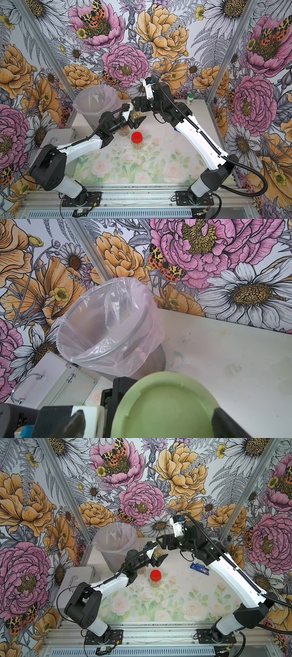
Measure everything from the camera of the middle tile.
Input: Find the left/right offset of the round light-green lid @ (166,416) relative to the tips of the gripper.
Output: Right 0.5 inches
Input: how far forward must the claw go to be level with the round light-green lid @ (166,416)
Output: 0.2 inches
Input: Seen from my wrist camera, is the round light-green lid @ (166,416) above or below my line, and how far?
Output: Down 0.3 inches
